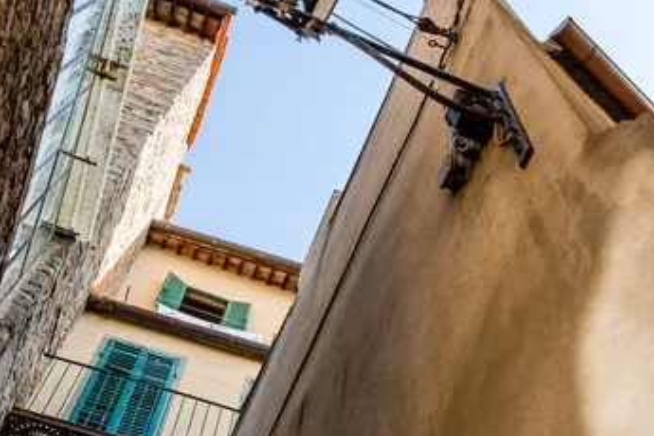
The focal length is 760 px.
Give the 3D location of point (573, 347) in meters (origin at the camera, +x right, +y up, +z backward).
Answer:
(0.61, -0.32, -1.88)

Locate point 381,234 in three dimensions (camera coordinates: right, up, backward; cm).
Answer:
(33, -9, -452)

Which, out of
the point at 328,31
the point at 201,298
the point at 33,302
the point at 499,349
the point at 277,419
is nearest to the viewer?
the point at 499,349

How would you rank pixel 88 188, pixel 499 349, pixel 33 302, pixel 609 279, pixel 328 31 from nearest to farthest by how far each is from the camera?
pixel 609 279 → pixel 499 349 → pixel 328 31 → pixel 33 302 → pixel 88 188

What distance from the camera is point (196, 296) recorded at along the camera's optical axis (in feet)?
49.0

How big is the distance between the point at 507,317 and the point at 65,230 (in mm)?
6517

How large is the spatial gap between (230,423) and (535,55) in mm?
9146

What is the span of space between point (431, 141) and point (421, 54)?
64.7 inches

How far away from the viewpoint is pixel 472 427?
2.25 metres

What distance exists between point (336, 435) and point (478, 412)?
5.16ft

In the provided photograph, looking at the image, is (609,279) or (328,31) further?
(328,31)

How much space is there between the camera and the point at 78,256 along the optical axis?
28.4 ft

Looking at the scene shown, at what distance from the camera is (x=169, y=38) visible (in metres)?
13.6

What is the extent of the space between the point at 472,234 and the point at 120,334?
977cm

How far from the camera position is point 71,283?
8.99 m

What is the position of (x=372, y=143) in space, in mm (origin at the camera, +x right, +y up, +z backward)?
(393, 646, -6565)

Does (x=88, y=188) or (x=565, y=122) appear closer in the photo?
(x=565, y=122)

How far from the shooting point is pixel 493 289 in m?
2.47

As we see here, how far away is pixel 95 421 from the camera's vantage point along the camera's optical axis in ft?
33.6

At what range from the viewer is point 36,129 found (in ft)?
14.3

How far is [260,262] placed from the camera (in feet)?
49.9

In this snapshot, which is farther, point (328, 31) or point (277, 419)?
point (277, 419)

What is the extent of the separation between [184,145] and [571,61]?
44.0 ft
